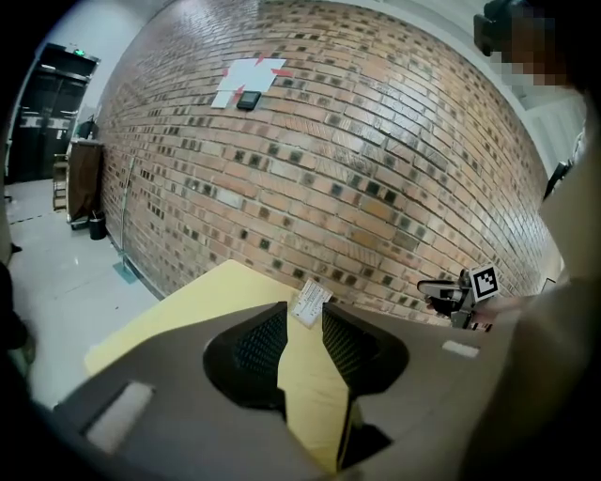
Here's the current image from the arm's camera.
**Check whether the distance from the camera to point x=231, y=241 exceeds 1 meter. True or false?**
false

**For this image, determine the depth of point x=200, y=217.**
0.589 meters

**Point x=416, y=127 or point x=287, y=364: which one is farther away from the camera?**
point x=416, y=127

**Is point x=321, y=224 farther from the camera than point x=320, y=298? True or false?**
true

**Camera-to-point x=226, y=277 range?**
0.490 meters

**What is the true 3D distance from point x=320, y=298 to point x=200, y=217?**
0.638 meters

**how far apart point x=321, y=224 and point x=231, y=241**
0.400 meters

